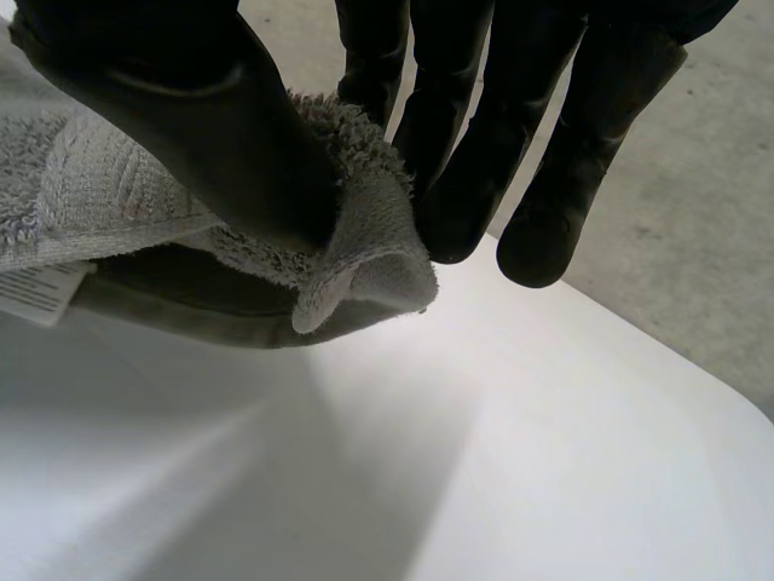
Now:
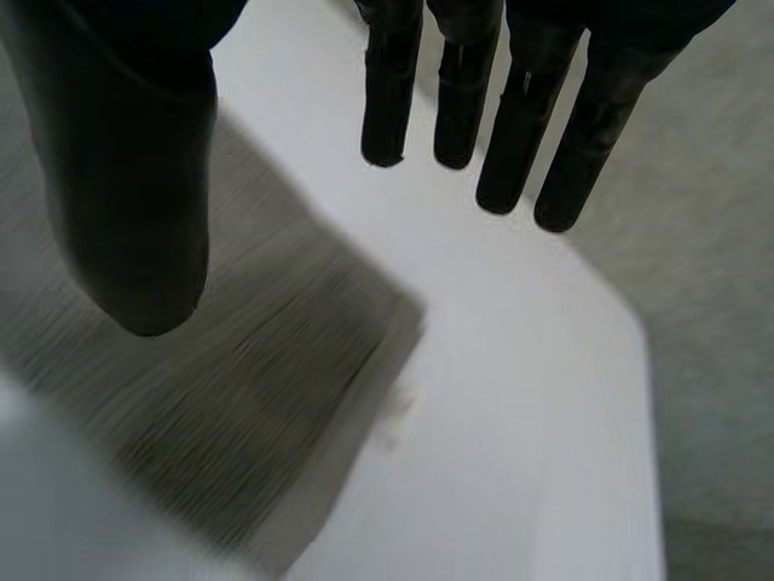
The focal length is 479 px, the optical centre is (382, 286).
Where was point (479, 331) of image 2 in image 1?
[614, 440]
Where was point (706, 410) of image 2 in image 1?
out of view
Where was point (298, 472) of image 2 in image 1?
out of view
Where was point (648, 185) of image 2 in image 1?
[718, 263]
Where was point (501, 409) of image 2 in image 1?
[675, 529]
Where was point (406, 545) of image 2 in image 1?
out of view
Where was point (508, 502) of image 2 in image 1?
out of view
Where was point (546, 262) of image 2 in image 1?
[640, 358]
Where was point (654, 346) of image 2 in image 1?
out of view
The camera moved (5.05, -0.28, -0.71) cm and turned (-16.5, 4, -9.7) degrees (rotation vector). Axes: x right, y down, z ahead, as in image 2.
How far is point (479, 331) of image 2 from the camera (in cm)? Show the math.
Match in image 1: (614, 440)
Lens distortion: small
Without the rotation = (614, 440) rotated by (16.5, -4, 9.7) degrees = (547, 326)
Shift in x = 547 - 479 = 68 px
Pixels from centre = 547 - 382 = 165 px
Depth = (focal length * move right - pixels from centre * move ahead) / shift = (479 * 5.05 - 165 * (-0.71)) / 68 = (2418.95 - (-117.15)) / 68 = 2536.1 / 68 = 37.3 cm
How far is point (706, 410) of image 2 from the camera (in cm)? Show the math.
Match in image 1: out of view, so can't triangulate
Depth by eye ~ 67.6 cm
